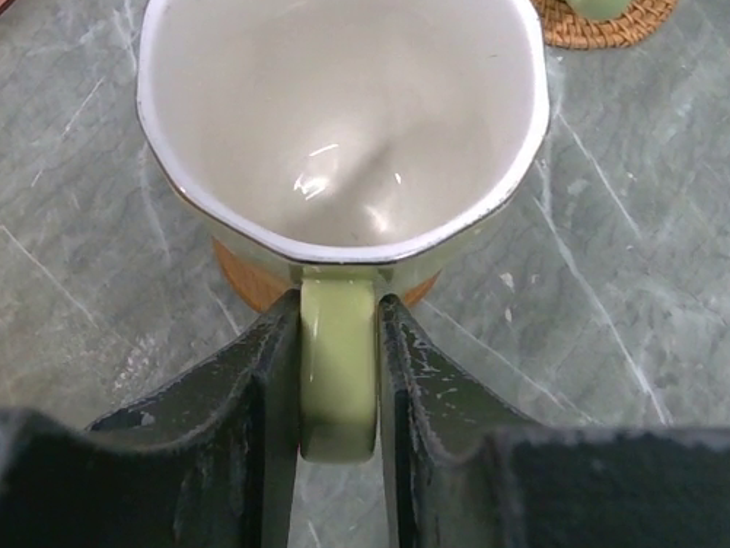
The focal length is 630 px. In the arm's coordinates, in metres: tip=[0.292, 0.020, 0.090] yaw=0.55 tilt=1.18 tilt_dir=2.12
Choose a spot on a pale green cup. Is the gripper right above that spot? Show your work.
Pale green cup: pixel (343, 75)
Where the gripper would land: (342, 297)
Offset right in the image ~ -0.002 m
Offset up in the image ~ 0.060 m
Image right, in the arm's axes = (cos(yaw), sin(yaw)) = (cos(0.55), sin(0.55)) = (0.853, 0.523)
Image up, in the arm's axes = (-sin(yaw), cos(yaw)) = (-0.523, 0.853)
Move = offset right * image right + offset up * image up = -0.002 * (0.853, 0.523) + 0.060 * (-0.523, 0.853) = (-0.033, 0.050) m
New position = tip + move = (0.292, 0.020) + (-0.033, 0.050) = (0.259, 0.070) m
Distance to move = sqrt((-0.033)**2 + 0.050**2) = 0.060 m
Lined up (within 0.02 m)? 0.060 >= 0.02, so no
